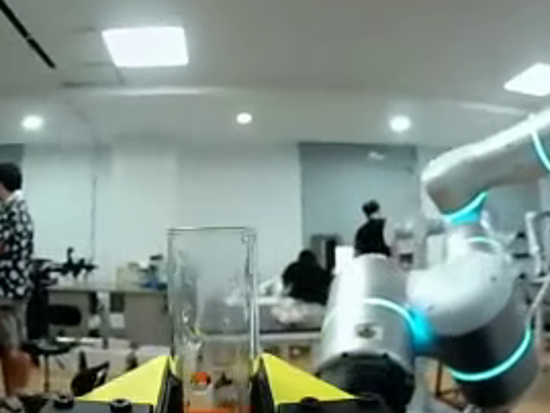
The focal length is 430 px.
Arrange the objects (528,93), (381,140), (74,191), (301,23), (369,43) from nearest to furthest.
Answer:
1. (301,23)
2. (369,43)
3. (528,93)
4. (74,191)
5. (381,140)

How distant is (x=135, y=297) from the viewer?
368.8cm

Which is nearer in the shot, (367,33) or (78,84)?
(367,33)

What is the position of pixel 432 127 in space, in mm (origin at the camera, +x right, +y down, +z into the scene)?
(2000, -966, 5169)

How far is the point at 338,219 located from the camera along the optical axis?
560.7 cm

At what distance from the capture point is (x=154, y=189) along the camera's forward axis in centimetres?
523.6

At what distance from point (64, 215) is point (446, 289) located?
5.43m

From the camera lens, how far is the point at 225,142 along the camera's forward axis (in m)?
5.50

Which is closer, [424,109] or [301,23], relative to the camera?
[301,23]

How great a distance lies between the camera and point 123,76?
3582 millimetres

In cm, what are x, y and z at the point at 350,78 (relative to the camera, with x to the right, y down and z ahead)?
(72.9, -118.3, 391.5)

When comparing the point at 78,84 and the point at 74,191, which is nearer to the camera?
the point at 78,84

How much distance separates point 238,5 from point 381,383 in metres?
2.74

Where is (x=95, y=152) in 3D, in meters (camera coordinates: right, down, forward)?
(-2.282, -0.694, 5.183)

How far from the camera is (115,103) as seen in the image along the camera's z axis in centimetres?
398.3

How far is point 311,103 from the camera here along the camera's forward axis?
428.8cm

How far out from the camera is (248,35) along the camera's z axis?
3075mm

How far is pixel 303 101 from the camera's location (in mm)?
4225

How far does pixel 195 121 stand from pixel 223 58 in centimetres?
140.1

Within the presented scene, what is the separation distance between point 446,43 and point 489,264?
3.31m

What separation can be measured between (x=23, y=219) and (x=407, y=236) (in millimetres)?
2353

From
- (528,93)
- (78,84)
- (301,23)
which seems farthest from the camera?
(528,93)

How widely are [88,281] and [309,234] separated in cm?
273.3
